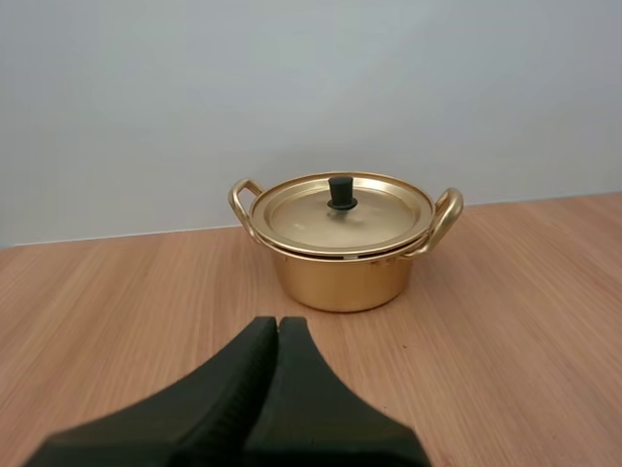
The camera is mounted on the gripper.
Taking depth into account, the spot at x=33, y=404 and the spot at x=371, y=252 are 26.1 centimetres apart.
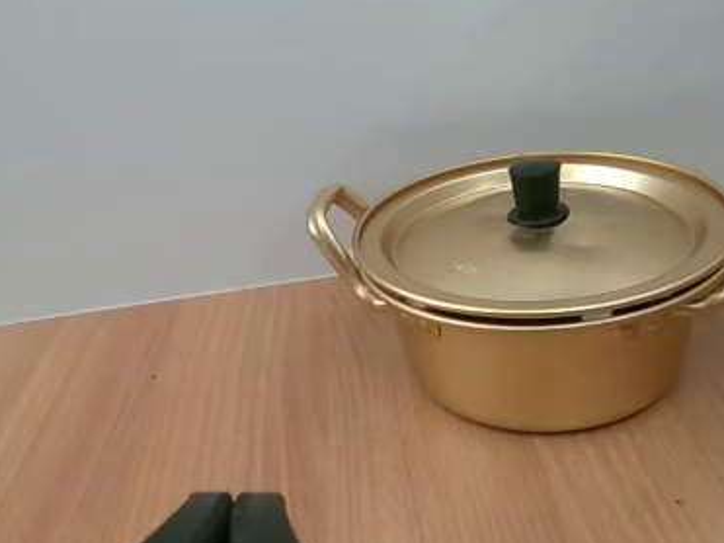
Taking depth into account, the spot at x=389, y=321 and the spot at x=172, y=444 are 14.3 centimetres apart.
